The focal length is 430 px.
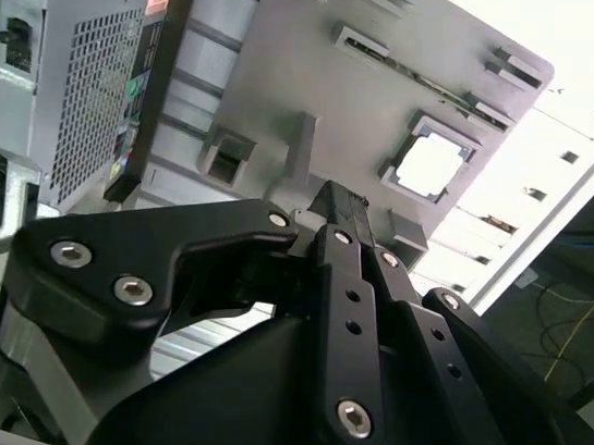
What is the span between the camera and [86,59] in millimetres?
218

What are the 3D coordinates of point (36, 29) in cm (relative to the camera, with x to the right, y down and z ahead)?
(-10.2, -7.5, 17.0)

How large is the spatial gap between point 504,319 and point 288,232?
1.635 metres

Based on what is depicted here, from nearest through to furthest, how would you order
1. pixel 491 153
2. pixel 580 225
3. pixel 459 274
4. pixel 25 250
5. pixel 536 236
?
pixel 25 250
pixel 491 153
pixel 536 236
pixel 459 274
pixel 580 225

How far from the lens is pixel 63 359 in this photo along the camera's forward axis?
0.069 m

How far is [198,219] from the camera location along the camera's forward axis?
10.1cm

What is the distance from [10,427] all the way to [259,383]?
250.7 cm

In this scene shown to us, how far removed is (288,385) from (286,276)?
1.67 inches

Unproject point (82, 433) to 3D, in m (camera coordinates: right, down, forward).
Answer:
(-0.032, 0.032, 0.065)

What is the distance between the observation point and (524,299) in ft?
4.824

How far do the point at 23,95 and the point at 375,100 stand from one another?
0.237 meters

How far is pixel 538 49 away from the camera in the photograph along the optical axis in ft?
1.029

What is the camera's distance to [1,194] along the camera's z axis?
328 mm

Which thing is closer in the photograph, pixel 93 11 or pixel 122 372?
pixel 122 372

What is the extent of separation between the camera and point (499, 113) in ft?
1.018

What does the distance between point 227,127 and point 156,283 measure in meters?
0.295

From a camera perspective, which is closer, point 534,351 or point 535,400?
point 535,400

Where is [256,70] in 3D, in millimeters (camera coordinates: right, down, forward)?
(-31, -117, 332)

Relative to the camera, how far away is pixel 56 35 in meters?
0.180

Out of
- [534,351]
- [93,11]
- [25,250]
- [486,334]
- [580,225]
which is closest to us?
[25,250]

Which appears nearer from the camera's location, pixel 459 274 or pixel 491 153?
pixel 491 153

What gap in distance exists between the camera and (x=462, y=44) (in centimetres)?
31.1

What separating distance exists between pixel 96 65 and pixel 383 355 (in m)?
0.222
